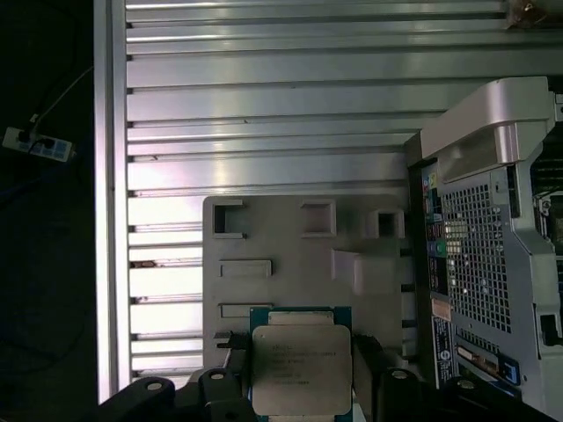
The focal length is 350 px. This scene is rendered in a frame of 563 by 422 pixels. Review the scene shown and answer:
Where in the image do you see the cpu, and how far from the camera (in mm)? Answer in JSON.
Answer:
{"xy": [301, 370], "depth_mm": 148}

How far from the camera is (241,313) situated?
0.368 metres

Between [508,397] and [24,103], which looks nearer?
[508,397]

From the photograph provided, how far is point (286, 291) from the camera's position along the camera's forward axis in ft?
1.248

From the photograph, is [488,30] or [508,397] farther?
[488,30]

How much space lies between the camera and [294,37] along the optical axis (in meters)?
0.406

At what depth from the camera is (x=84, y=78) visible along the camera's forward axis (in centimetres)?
122.0

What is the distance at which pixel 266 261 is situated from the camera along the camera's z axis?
14.56 inches

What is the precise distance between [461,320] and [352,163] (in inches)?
7.64

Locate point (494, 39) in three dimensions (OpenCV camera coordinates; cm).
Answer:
(25.6, -21.1, 41.1)

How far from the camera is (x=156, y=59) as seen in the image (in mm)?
401

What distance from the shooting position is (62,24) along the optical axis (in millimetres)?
1233

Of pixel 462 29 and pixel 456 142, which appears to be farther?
pixel 462 29

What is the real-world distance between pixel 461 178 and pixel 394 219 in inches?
3.08

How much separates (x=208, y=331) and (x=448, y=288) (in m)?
0.248

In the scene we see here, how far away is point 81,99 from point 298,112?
1.126 metres

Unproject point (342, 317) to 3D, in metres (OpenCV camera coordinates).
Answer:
(0.029, 0.047, 0.162)

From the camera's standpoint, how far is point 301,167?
395 millimetres

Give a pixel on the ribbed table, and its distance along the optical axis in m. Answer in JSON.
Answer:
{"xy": [265, 115], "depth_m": 0.399}
